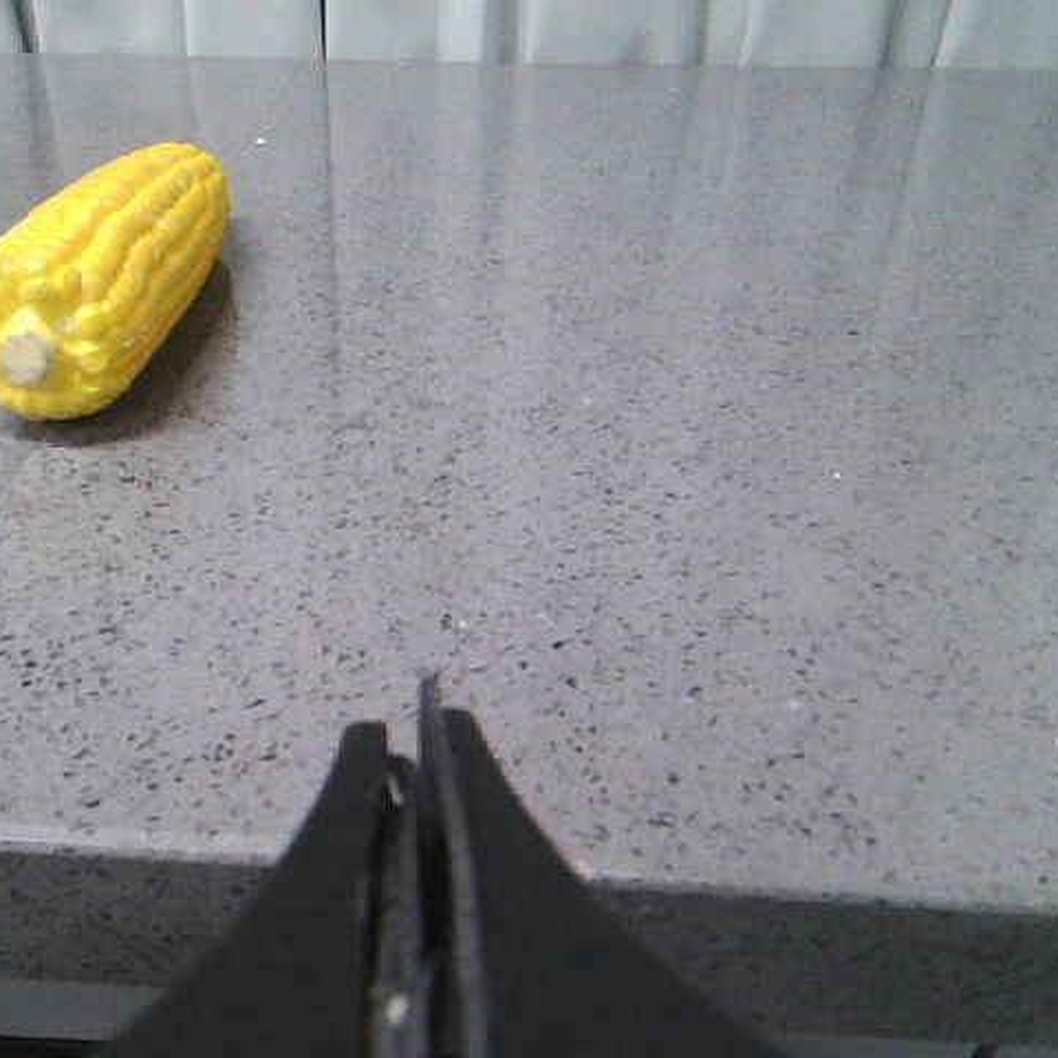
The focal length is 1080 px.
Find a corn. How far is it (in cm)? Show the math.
Pixel: (95, 278)
Opposite edges: (30, 212), (168, 335)
Size in pixels = √((168 - 30)² + (335 - 212)²) = 185 px
Physical size ≈ 4.9 cm
Distance from the camera = focal length · physical size / size in pixels = 1080 · 4.9 / 185 = 28.6 cm
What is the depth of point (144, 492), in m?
0.269
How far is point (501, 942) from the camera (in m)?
0.073
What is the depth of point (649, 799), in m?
0.187
